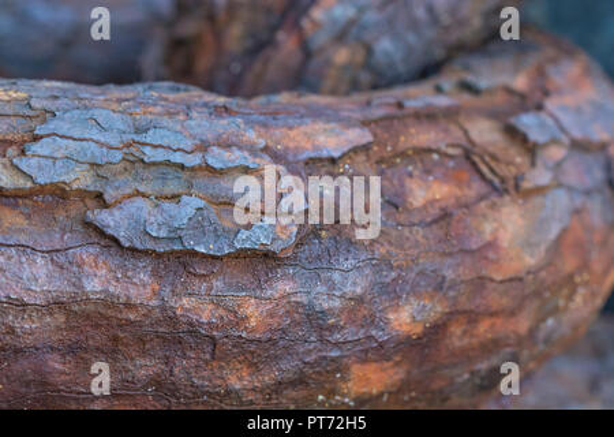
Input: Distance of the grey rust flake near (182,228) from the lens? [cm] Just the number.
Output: 21.3
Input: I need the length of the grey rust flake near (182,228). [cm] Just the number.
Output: 4.5
